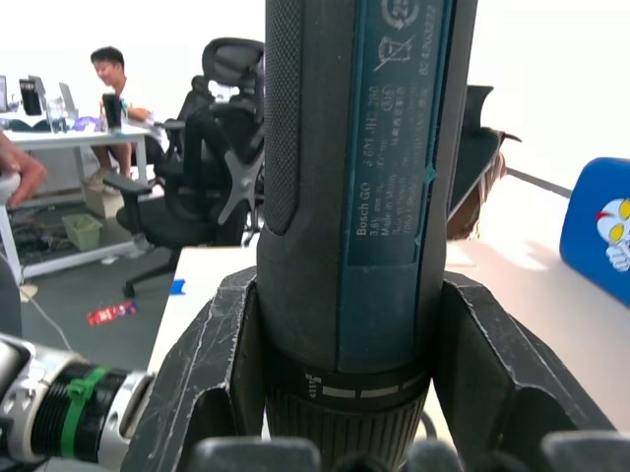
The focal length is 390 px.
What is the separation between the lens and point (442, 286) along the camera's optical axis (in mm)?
75

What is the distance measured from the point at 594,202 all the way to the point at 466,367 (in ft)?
2.253

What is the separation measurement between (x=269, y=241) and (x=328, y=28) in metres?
0.035

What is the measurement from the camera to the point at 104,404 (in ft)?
0.725

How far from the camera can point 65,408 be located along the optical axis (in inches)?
8.55

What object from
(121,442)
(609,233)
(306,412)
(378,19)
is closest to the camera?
(378,19)

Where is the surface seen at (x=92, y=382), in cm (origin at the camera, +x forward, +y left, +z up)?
(22.9, 13.6, -9.1)

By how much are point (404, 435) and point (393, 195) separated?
5.3 centimetres

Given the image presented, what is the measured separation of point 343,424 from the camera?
0.074 meters

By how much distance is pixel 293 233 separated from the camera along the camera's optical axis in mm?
65

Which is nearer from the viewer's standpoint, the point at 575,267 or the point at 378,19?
the point at 378,19

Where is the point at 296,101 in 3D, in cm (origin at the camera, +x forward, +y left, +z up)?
(6.0, 0.3, 2.0)

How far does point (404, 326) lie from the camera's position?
69mm

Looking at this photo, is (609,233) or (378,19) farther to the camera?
(609,233)

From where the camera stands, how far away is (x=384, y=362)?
0.231ft

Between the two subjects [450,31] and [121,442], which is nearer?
[450,31]

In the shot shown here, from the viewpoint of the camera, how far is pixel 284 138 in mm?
63

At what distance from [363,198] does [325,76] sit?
19 millimetres

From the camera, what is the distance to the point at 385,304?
0.066m

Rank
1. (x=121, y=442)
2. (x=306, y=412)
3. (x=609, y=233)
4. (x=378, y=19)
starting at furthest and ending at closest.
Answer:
(x=609, y=233) > (x=121, y=442) > (x=306, y=412) > (x=378, y=19)

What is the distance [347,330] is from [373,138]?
33 mm

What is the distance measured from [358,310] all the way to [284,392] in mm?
26

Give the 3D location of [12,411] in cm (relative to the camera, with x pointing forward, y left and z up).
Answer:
(21.1, 16.9, -10.1)
